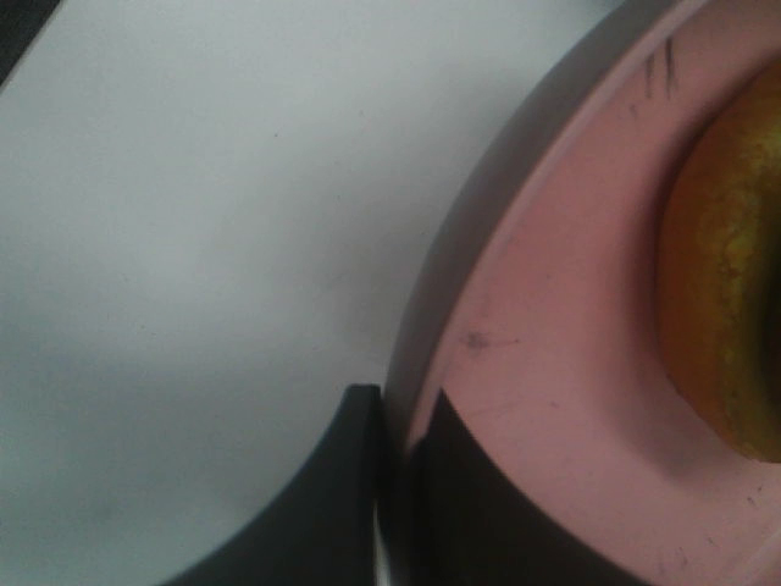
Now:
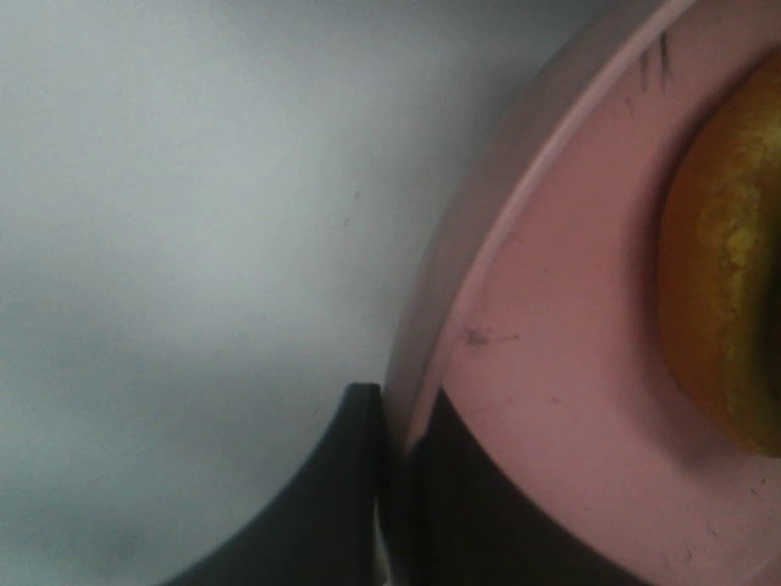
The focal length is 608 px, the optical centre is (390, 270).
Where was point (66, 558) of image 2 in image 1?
hidden
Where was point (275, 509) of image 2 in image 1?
on the gripper
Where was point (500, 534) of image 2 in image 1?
on the gripper
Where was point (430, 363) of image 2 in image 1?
moved
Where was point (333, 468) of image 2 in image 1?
on the gripper
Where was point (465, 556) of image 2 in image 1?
on the gripper
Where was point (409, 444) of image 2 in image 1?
on the gripper
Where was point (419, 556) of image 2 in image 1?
on the gripper
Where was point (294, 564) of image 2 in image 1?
on the gripper
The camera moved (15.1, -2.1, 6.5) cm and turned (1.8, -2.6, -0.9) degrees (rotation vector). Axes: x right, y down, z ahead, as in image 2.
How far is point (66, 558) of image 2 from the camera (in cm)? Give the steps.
Same point in image 1: hidden, so can't triangulate
Depth ≈ 19.4 cm
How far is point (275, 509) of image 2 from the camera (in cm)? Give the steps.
Same point in image 1: it moves with the camera, so can't triangulate
Depth ≈ 7.5 cm
